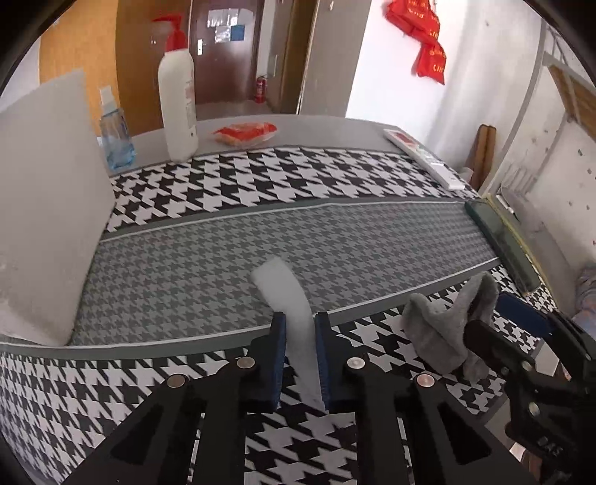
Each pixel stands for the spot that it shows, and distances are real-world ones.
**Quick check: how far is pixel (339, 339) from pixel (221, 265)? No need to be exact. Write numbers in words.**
Eleven centimetres

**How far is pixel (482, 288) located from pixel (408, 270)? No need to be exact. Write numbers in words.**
Eight centimetres

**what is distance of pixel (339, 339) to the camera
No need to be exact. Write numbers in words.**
Ten centimetres

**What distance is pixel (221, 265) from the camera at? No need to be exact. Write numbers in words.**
Sixteen centimetres

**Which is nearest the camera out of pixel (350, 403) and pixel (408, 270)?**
Pixel (350, 403)

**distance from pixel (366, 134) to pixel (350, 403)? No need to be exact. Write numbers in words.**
Forty-four centimetres

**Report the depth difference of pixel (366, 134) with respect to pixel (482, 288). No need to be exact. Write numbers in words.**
Twenty-seven centimetres

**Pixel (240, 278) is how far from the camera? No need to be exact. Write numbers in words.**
Sixteen centimetres

